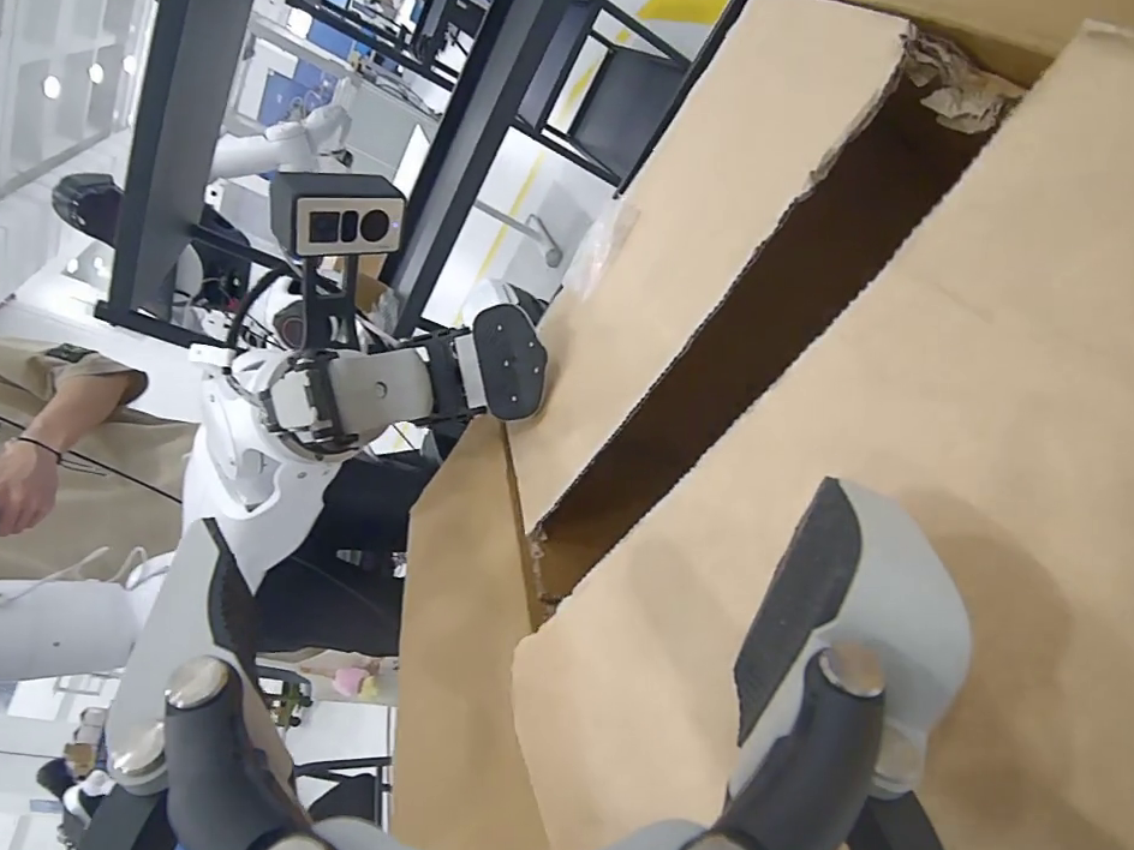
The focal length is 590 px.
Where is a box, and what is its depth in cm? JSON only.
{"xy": [807, 154], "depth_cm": 17.9}
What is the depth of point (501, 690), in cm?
24.6
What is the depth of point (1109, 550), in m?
0.096
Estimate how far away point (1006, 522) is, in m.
0.111
